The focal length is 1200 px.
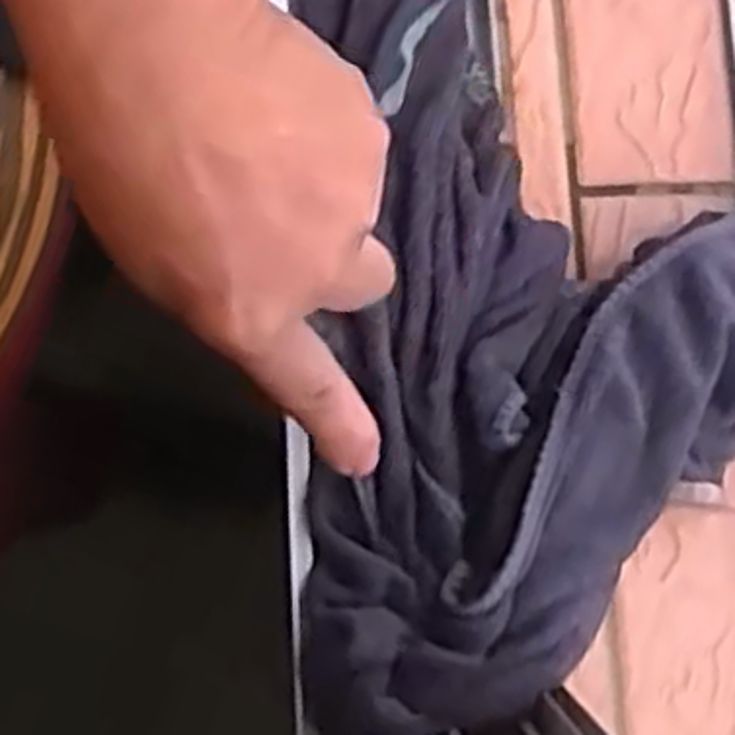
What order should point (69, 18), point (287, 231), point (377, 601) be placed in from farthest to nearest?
1. point (377, 601)
2. point (287, 231)
3. point (69, 18)

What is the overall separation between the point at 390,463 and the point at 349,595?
0.04 metres

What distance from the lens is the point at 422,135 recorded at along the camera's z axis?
37.2 cm

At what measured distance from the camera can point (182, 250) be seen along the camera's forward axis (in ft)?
0.94

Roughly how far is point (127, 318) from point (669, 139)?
0.65m

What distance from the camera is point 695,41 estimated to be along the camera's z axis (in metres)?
0.44

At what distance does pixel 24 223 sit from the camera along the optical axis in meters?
0.38

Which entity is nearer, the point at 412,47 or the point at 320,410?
the point at 320,410

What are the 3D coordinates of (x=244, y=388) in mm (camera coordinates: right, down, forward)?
(-105, 18, 1028)

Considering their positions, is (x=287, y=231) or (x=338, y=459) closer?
(x=287, y=231)

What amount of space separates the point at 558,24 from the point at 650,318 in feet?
0.40

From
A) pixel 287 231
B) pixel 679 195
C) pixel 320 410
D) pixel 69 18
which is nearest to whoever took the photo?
pixel 69 18

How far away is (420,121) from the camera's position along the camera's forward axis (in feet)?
1.22

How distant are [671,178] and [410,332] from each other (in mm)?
129

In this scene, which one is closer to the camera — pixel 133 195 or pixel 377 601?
pixel 133 195

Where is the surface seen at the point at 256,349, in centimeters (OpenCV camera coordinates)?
(-2.8, -0.4, 30.0)

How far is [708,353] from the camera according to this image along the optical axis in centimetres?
39.3

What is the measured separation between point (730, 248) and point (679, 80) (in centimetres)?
7.5

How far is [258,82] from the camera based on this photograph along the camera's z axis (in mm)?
278

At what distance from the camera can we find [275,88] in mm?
281

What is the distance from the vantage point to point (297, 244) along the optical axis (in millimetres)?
294

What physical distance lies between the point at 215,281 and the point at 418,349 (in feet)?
0.34

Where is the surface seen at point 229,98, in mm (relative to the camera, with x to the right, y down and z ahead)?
(-32, -63, 275)
